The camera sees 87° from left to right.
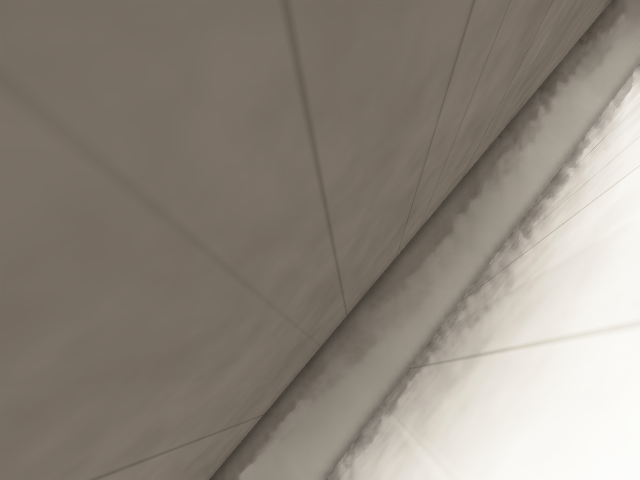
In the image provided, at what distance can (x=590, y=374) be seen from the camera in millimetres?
232

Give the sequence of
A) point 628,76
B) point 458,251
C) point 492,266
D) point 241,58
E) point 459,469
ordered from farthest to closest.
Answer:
point 628,76
point 458,251
point 492,266
point 459,469
point 241,58

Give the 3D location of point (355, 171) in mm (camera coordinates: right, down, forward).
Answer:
(53, -102, 502)

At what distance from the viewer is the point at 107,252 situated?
23.9 centimetres

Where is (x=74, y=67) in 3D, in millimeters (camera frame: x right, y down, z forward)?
(-115, -81, 158)

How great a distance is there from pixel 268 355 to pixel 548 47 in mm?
1353

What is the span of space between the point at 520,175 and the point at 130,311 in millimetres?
1638

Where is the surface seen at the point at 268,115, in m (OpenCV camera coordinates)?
(-0.043, -0.103, 0.281)

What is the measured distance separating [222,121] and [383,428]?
83.5cm

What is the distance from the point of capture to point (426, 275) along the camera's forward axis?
4.520ft

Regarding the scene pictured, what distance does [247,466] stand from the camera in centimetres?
119.1

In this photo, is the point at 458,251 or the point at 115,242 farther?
the point at 458,251

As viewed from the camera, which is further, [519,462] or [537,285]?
[537,285]

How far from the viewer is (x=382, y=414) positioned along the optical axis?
102.8cm

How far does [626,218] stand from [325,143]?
13.56 inches

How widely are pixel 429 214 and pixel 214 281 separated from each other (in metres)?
1.196

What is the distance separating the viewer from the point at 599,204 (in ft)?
1.687

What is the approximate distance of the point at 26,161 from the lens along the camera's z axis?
0.166 m

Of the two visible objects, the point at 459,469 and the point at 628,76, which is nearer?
the point at 459,469

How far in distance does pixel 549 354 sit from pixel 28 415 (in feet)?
1.482

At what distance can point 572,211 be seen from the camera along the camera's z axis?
65.0cm

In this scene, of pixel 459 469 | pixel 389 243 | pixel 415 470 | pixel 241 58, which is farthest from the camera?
pixel 389 243

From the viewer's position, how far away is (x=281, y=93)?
0.277 meters
